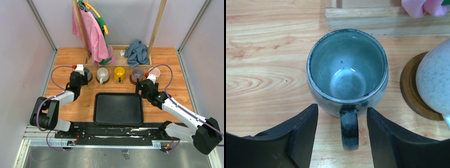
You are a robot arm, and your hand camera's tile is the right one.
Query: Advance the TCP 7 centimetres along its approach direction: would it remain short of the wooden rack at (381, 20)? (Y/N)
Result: Y
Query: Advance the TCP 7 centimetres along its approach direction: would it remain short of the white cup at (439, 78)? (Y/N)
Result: N
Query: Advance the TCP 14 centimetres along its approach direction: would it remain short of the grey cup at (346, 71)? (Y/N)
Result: N
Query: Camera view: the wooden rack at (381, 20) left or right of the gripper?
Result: Right
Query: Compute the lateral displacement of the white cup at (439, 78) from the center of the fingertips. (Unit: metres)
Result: 0.103 metres right
